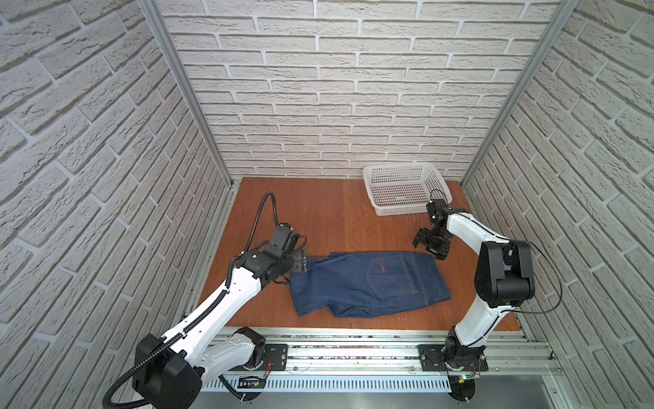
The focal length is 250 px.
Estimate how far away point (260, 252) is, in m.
0.571
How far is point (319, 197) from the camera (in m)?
1.186
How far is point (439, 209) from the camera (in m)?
0.750
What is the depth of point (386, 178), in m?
1.224
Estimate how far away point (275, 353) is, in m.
0.753
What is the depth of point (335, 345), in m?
0.789
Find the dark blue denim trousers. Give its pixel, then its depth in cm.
(341, 285), 87.6 cm
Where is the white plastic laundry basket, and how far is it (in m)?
(392, 188), 1.224 m
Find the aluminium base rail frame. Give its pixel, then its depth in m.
(321, 359), 0.766 m
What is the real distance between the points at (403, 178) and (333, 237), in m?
0.480
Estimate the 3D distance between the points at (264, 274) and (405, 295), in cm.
52.7
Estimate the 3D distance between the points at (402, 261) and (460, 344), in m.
0.326
